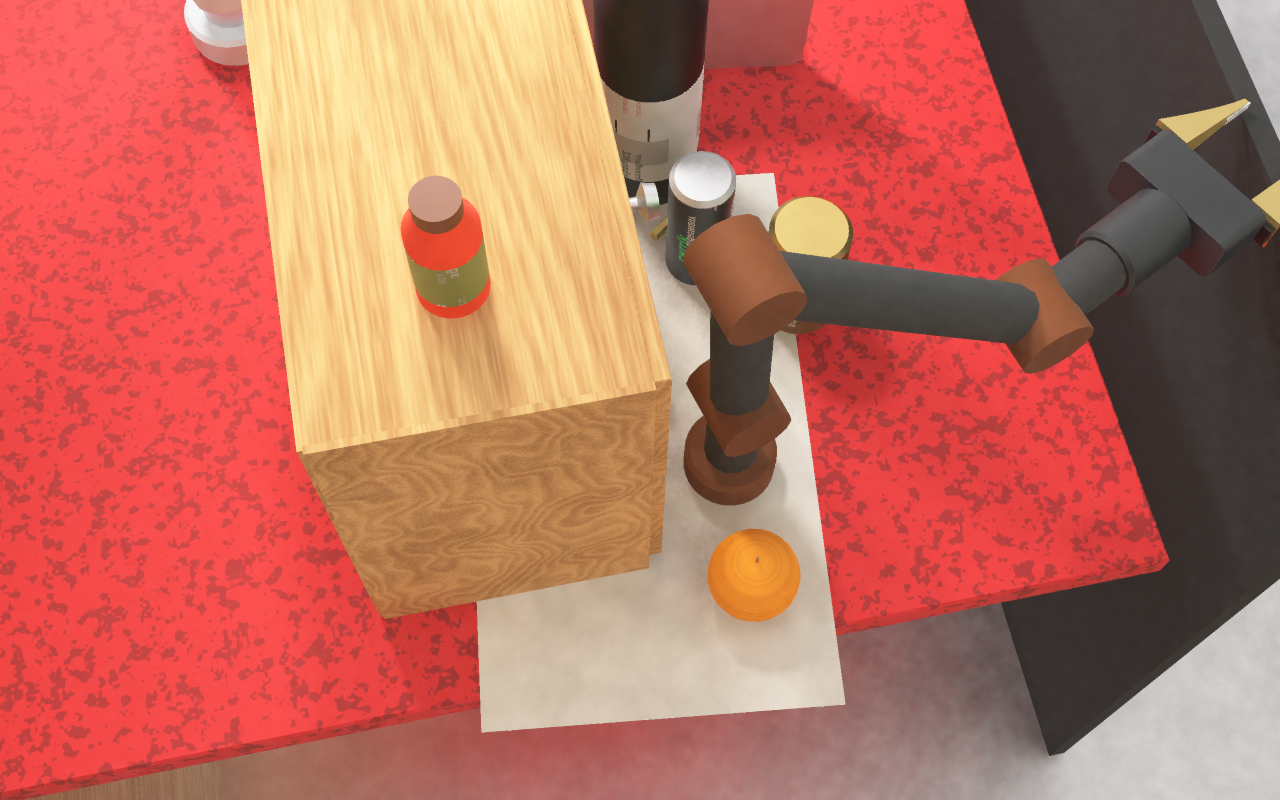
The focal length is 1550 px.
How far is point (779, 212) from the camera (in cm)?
121.7
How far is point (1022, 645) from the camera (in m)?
2.00
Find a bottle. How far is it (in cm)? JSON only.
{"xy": [445, 249], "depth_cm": 87.0}
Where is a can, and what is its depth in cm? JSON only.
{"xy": [696, 204], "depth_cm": 120.8}
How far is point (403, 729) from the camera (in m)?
1.99
